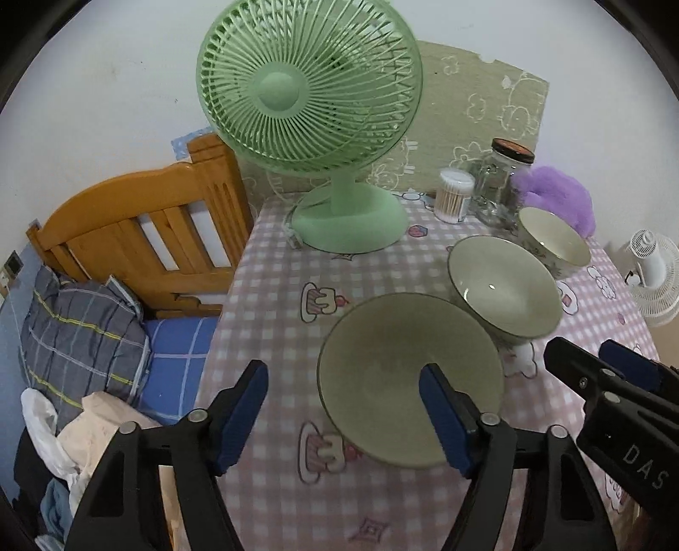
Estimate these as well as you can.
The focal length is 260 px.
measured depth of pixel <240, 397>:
8.5 cm
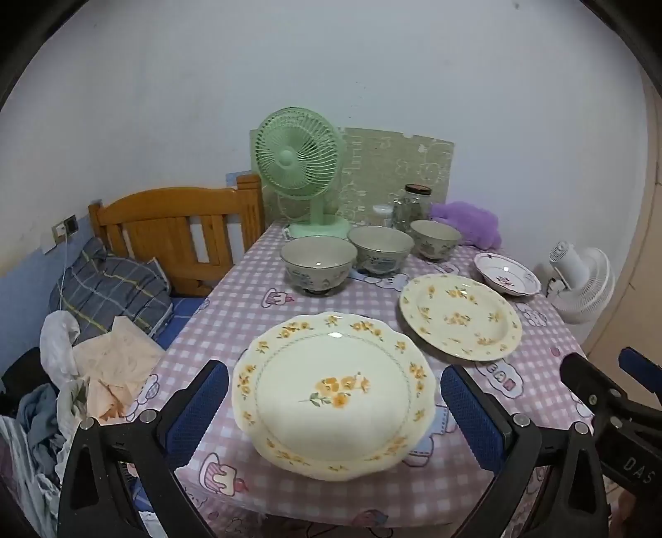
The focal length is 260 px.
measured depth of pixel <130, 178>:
69.7 cm
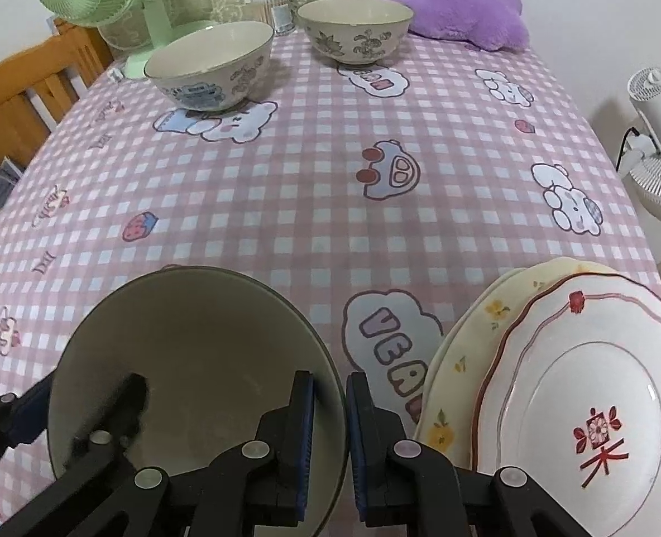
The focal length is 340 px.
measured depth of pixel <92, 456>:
7.8 cm
